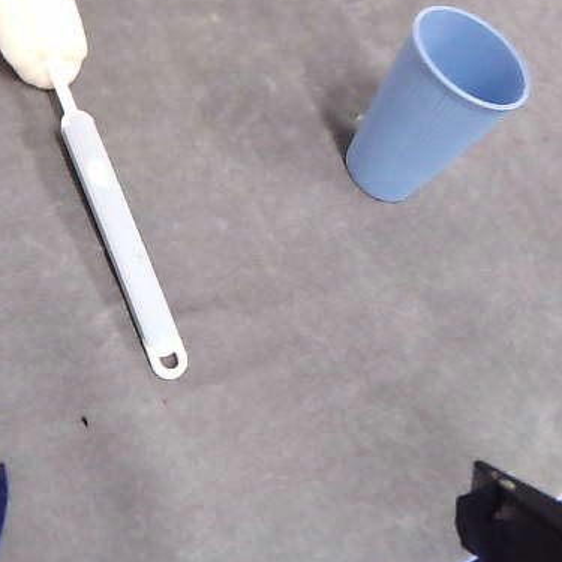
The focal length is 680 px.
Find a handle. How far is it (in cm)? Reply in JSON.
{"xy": [162, 342], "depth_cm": 35.9}
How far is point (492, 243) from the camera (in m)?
0.510
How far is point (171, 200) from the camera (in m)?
0.416
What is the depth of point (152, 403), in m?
0.350
